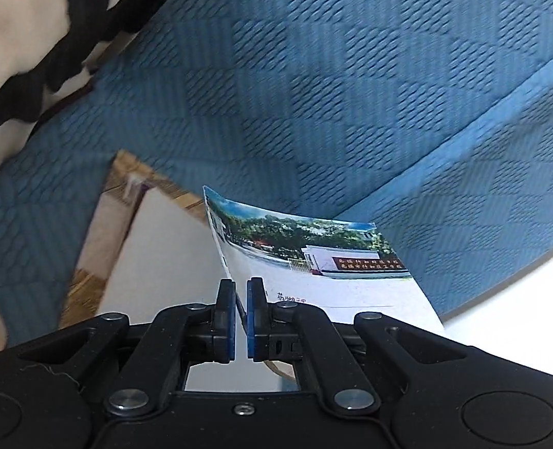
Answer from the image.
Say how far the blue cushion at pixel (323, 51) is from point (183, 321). Just about 15.0 inches.
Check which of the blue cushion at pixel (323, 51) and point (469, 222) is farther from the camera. That would be point (469, 222).
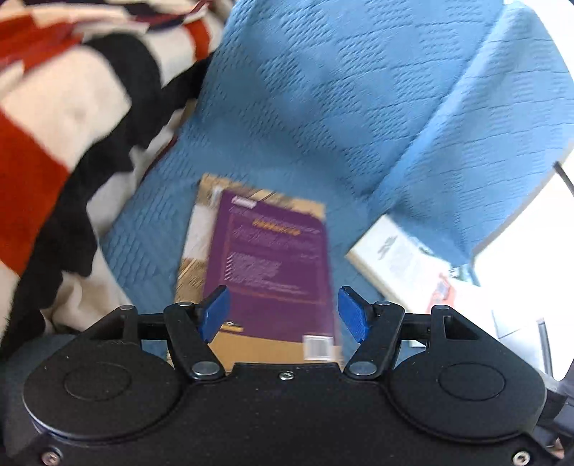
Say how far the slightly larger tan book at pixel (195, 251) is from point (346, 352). Just about 8.1 inches.
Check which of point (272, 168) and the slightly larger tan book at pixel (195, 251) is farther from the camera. That would be point (272, 168).
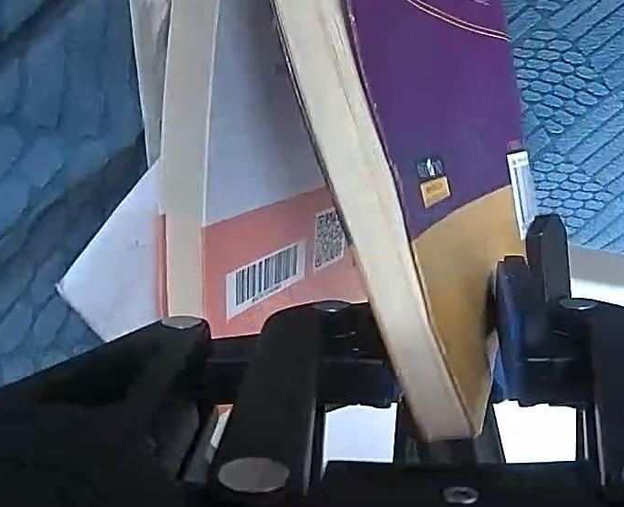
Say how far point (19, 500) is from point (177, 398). Just about 1.1 inches.
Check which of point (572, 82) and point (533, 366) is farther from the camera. That would be point (572, 82).
